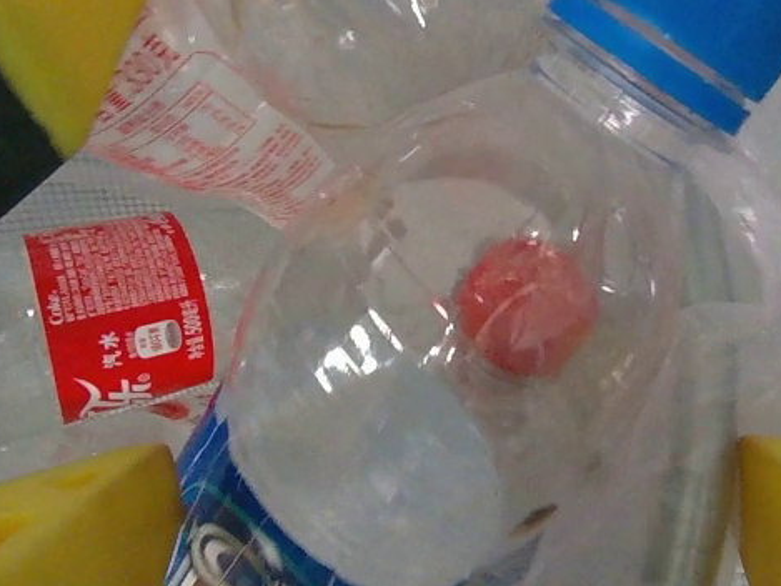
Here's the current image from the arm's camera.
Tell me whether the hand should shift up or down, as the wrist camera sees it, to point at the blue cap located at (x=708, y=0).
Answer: Up
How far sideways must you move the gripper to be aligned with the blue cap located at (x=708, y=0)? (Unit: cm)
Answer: Right 3.5 cm
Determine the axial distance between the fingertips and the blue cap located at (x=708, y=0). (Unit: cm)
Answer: 2.4 cm
